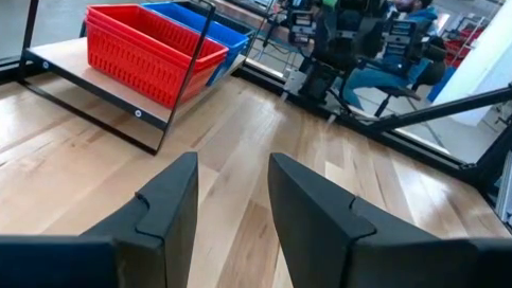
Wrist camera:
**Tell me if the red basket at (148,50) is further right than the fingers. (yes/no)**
no

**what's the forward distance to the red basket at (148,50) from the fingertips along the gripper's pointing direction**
About 27.9 cm.

